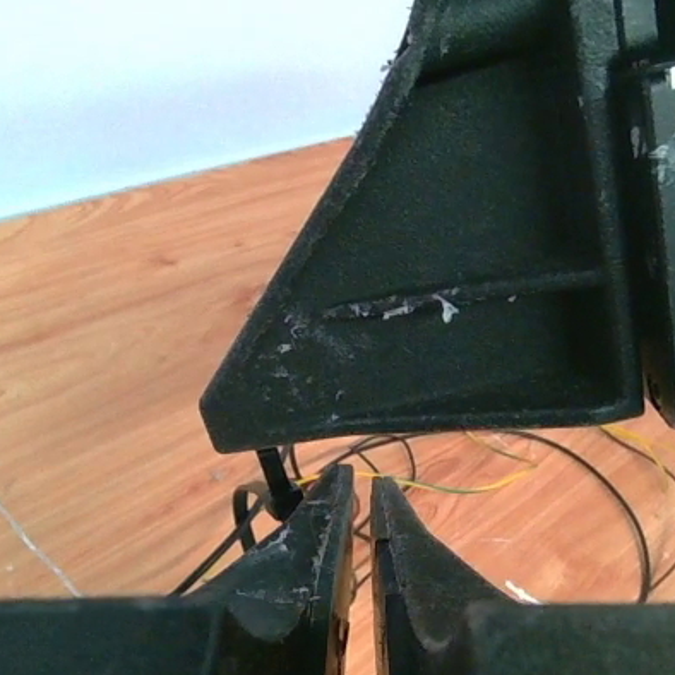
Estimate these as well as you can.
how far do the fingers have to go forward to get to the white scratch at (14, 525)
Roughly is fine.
3 in

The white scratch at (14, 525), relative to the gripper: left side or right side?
left

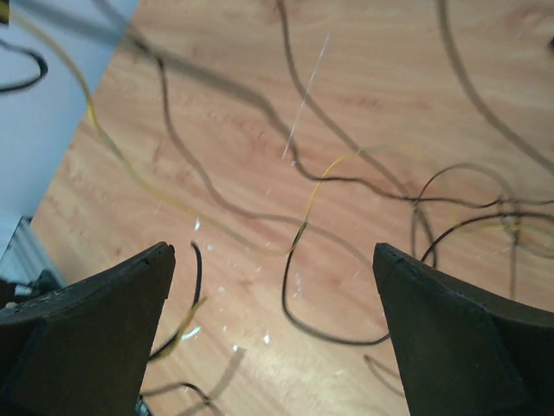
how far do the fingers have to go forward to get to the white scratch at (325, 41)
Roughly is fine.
14 in

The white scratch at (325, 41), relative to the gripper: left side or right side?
right

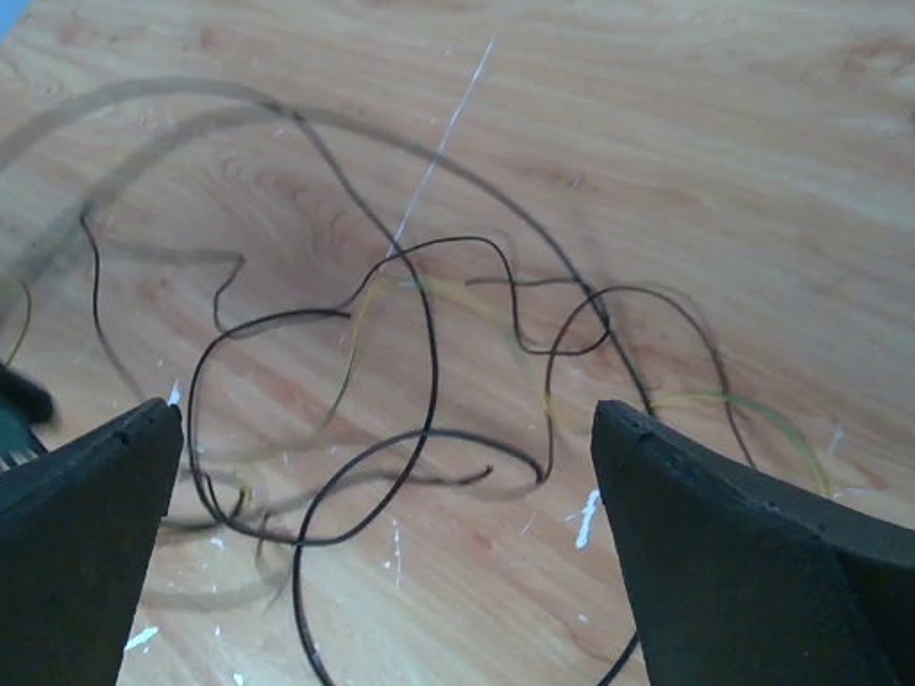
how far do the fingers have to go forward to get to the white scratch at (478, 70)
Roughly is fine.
12 in

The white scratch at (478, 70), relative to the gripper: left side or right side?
right

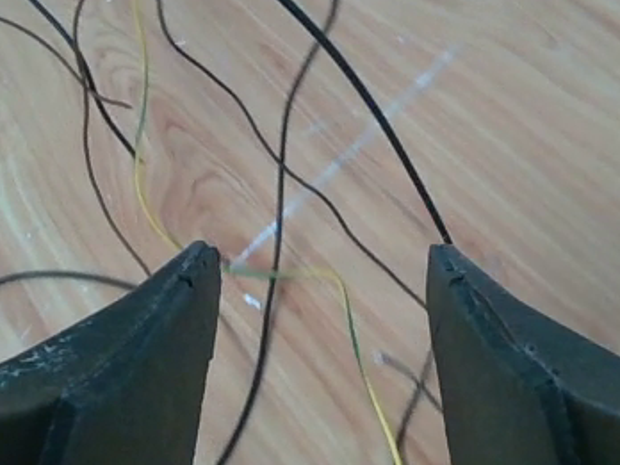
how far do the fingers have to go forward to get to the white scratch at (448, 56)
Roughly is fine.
8 in

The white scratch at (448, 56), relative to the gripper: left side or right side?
right

